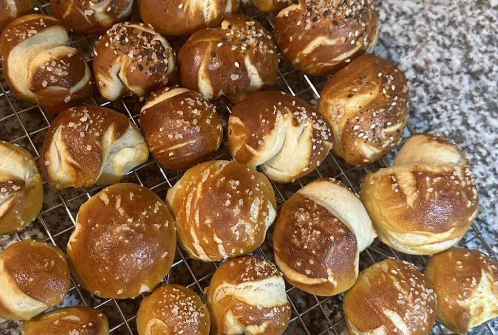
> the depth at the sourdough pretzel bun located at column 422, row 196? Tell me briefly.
About 459 mm.
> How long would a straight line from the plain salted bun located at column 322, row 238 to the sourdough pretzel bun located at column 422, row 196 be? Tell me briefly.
Estimated: 70 mm.
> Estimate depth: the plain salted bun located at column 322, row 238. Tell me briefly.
Its depth is about 446 mm.
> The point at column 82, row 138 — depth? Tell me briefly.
Depth: 438 mm.
